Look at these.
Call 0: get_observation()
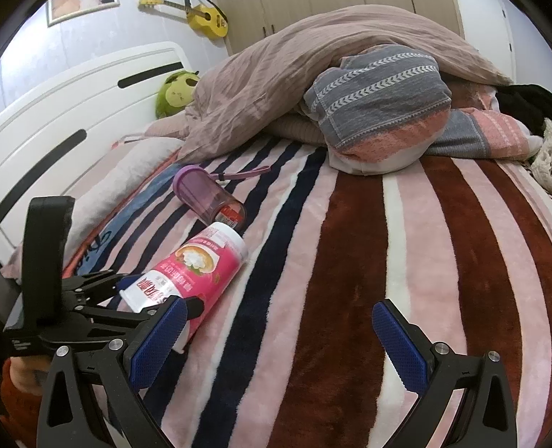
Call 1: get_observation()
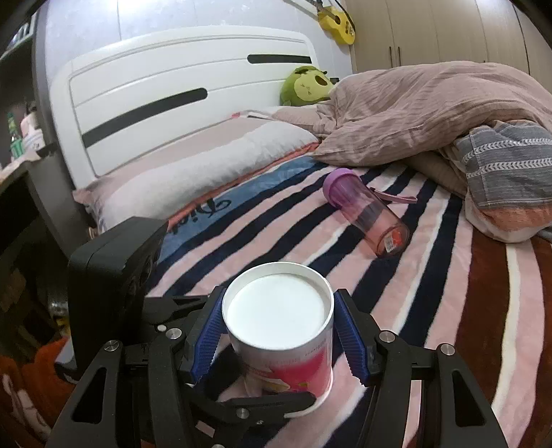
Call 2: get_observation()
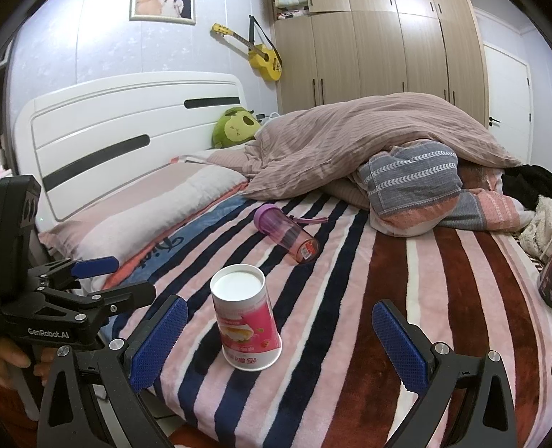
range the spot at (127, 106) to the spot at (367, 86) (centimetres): 189.8
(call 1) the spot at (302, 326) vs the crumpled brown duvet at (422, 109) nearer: spot at (302, 326)
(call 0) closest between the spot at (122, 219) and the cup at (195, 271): cup at (195, 271)
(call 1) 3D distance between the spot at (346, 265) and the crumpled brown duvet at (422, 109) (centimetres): 40.4
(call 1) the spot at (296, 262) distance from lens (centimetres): 29.0
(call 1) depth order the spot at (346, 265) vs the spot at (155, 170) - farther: spot at (155, 170)
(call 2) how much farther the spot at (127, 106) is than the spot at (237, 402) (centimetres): 50.8
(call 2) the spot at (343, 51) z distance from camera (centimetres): 154.1
